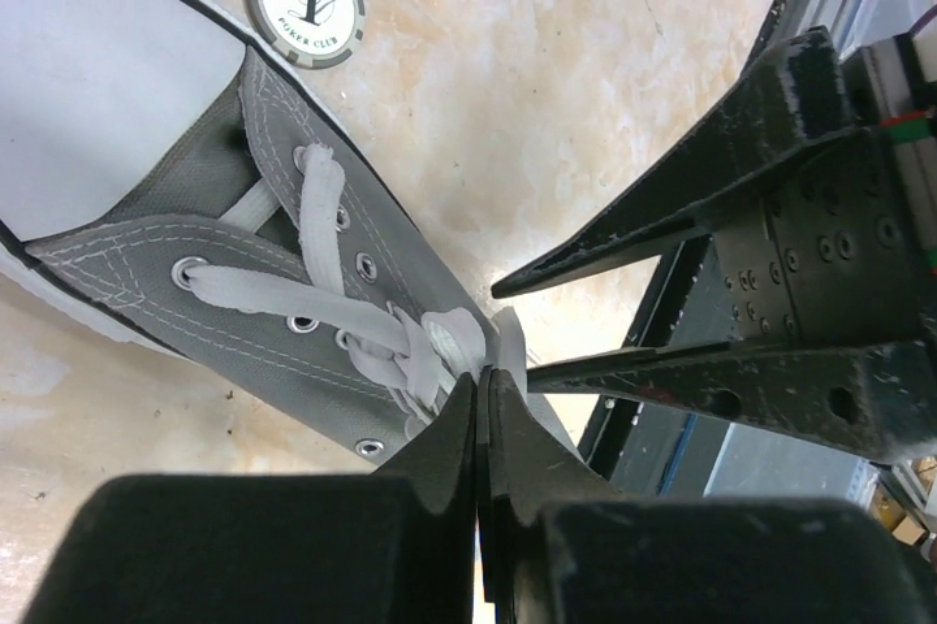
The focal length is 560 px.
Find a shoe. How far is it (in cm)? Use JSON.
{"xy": [150, 176], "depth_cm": 12.8}
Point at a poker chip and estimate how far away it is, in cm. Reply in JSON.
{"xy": [310, 29], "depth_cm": 18.6}
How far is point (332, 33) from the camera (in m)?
0.192
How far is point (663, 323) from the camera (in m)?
0.360
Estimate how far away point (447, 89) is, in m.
0.227
